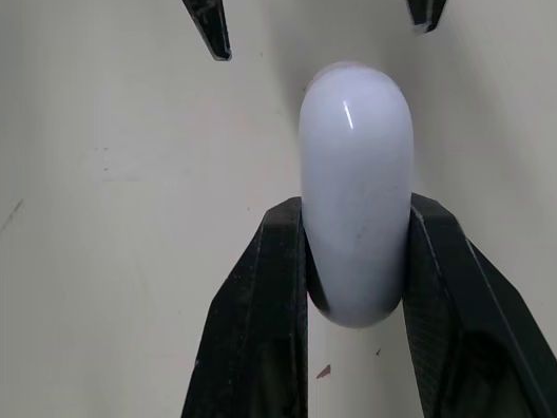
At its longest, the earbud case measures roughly 50 millimetres.
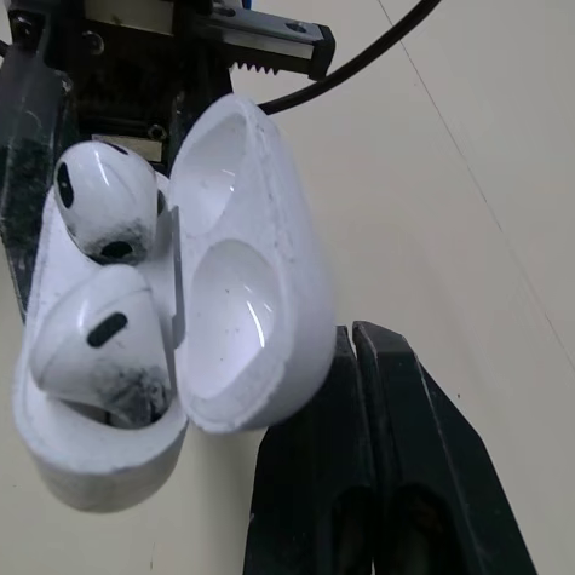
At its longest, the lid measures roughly 44 millimetres.
